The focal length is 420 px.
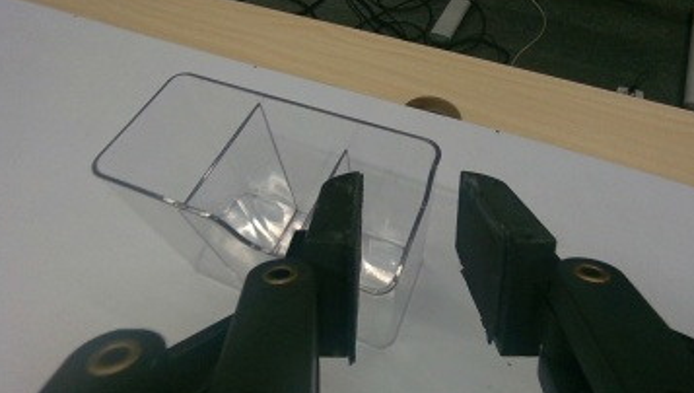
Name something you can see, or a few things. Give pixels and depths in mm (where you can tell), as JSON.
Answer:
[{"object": "bare wooden strip", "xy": [566, 107], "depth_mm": 327}, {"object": "organizer", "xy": [255, 183]}]

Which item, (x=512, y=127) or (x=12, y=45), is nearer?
(x=512, y=127)

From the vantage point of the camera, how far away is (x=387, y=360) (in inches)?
8.58

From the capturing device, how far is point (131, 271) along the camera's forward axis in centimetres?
25.8

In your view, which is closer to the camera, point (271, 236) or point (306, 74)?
point (271, 236)

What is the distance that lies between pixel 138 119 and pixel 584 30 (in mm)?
1453

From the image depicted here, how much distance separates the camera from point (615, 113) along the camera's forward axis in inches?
12.55

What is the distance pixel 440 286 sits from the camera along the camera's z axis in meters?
0.236

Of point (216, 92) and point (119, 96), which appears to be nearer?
point (216, 92)

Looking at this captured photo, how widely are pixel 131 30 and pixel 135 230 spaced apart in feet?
0.817

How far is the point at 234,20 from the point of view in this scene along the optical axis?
41.8cm

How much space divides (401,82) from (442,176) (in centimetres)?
12.0

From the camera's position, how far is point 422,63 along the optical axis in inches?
14.50

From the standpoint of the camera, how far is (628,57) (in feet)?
3.901

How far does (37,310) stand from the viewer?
249 mm

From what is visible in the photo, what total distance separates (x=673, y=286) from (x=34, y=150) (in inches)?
16.72

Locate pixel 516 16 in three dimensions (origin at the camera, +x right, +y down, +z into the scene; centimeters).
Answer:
(55.1, -58.6, 132.2)

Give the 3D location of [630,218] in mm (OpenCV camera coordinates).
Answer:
(173, 14, 246)
